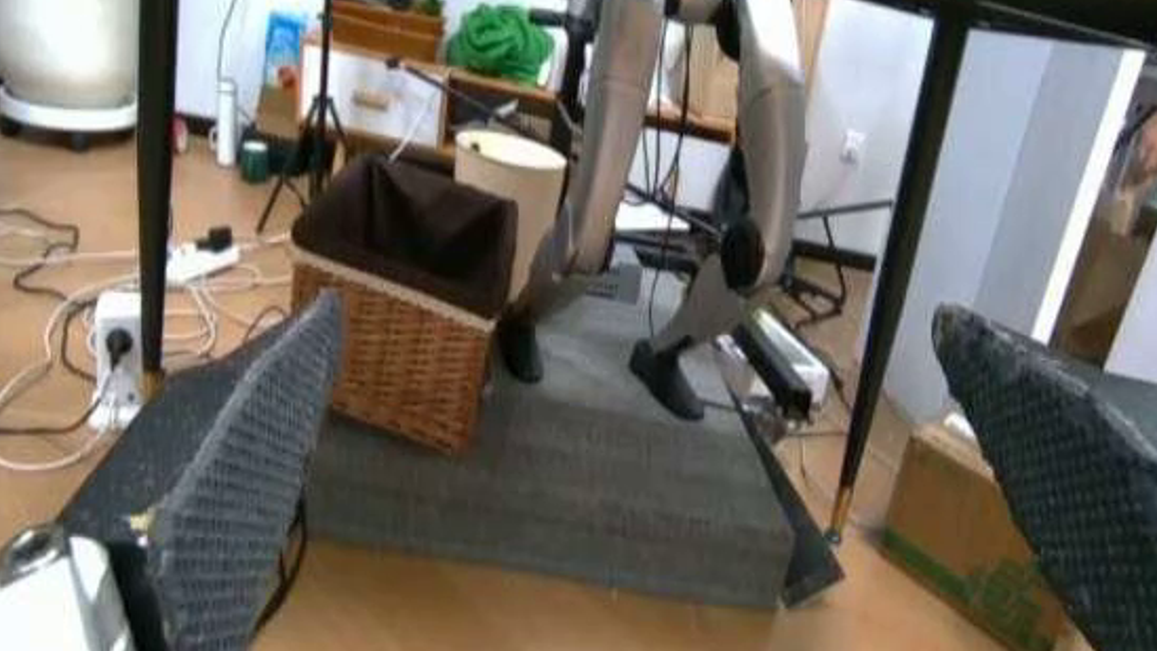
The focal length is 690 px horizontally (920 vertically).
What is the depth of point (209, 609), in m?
0.081
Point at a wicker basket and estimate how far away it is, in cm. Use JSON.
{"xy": [416, 352], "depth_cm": 103.5}
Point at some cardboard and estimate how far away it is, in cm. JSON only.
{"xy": [951, 531], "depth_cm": 121.3}
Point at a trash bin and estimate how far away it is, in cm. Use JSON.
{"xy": [422, 296], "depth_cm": 100.5}
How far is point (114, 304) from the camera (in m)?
1.127
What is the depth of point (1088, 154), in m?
1.203
